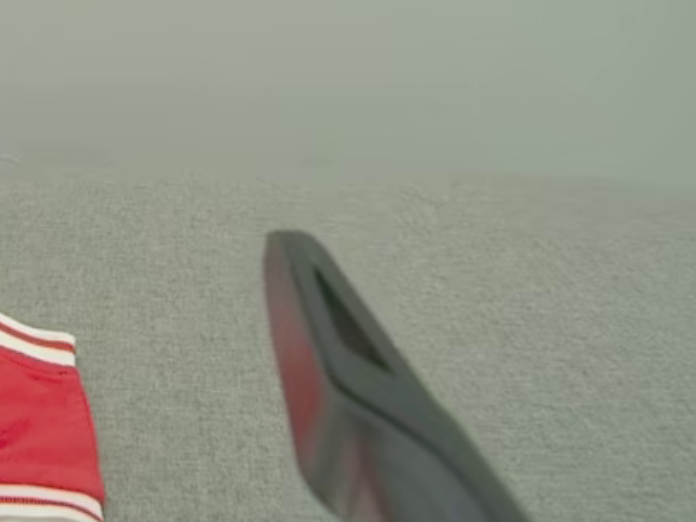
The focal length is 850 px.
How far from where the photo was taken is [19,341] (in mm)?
307

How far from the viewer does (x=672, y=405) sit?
1.225 ft

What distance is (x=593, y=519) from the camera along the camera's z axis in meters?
0.310

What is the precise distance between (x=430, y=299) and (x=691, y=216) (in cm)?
20.8

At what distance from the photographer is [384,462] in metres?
0.081

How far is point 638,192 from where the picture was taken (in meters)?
0.565

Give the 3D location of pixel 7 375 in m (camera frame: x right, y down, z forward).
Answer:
(-0.118, 0.043, 0.290)

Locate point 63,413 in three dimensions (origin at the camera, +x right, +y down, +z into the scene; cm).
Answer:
(-9.4, 5.4, 28.2)

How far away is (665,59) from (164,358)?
659 millimetres

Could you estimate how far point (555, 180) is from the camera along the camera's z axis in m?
0.558

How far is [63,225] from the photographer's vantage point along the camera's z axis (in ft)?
1.331

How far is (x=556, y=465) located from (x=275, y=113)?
0.530 metres

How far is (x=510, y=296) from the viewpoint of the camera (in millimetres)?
421

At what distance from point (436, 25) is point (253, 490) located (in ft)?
1.932

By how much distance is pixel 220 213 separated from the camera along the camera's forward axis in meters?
0.445

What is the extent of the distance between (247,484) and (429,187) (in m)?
0.270

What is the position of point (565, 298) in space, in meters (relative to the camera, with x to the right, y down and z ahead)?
(0.090, 0.015, 0.428)
